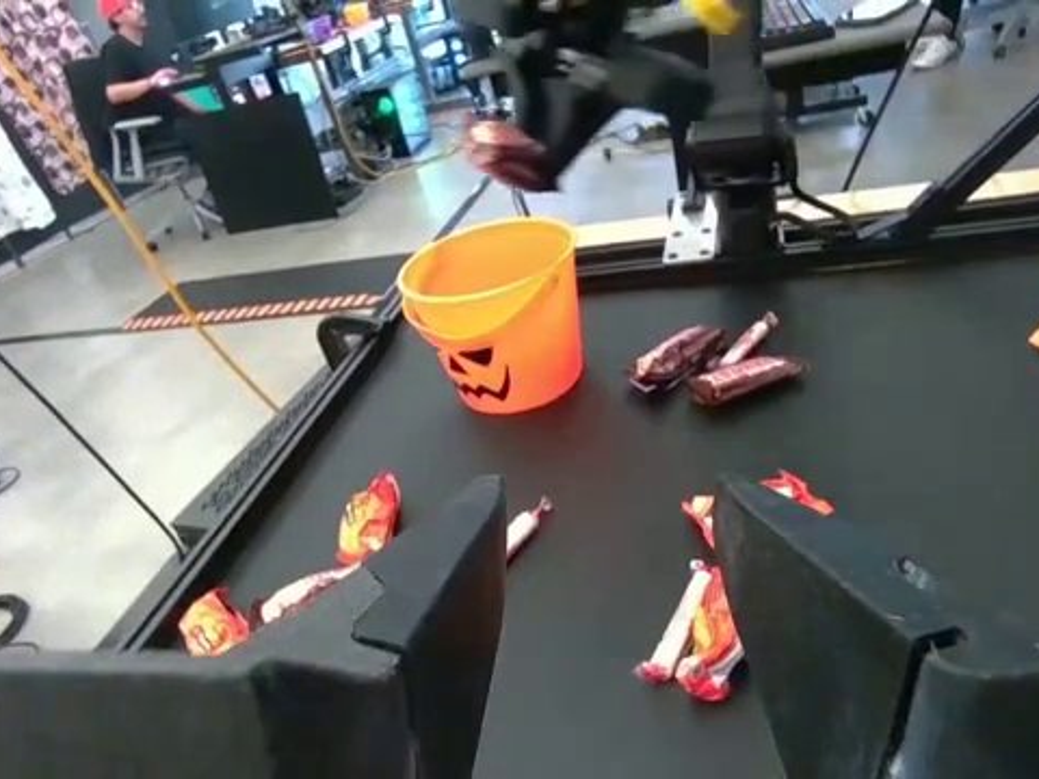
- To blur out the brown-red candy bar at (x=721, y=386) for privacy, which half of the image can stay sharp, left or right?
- Left.
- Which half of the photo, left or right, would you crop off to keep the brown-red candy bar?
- Left.
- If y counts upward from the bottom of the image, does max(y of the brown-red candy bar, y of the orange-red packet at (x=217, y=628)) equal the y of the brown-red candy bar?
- Yes.
